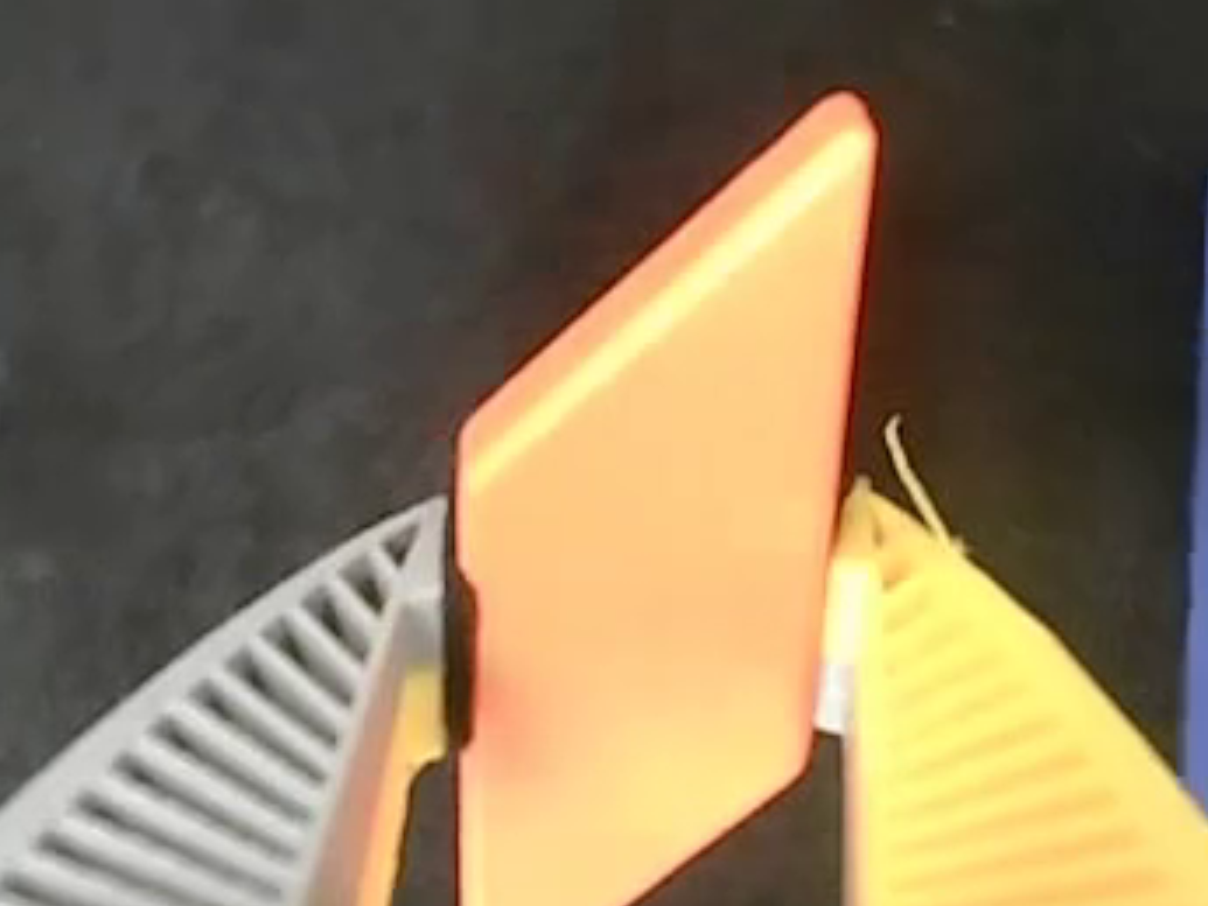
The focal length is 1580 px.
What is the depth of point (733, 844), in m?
0.151
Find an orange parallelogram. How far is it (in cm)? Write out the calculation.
Position in the image: (653, 477)
Endpoints: (458, 531), (823, 569)
Span in pixels = √((823 - 458)² + (569 - 531)²) = 367 px
True span ≈ 2.8 cm
Depth = focal length · true span / span in pixels = 1580 · 2.8 / 367 = 12.1 cm
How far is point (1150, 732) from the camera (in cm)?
14.6
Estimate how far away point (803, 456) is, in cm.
11.4
